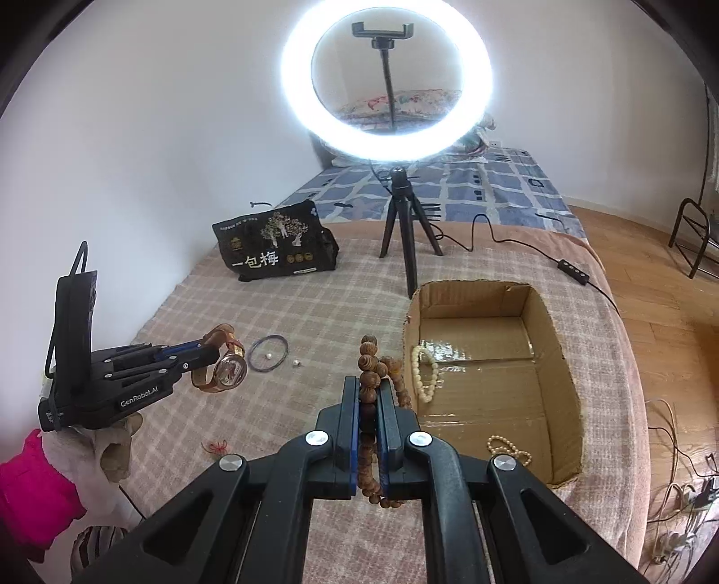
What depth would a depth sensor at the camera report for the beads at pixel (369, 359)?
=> That's 4.6 in.
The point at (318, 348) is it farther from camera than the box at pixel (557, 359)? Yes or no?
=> yes
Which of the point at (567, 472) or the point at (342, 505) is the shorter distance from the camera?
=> The point at (567, 472) is closer.
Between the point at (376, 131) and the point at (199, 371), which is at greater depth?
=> The farther one is the point at (376, 131).
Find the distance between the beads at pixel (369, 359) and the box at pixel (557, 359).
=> 9.9 in
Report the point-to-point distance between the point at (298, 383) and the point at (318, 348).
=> That's roughly 2.4 in.
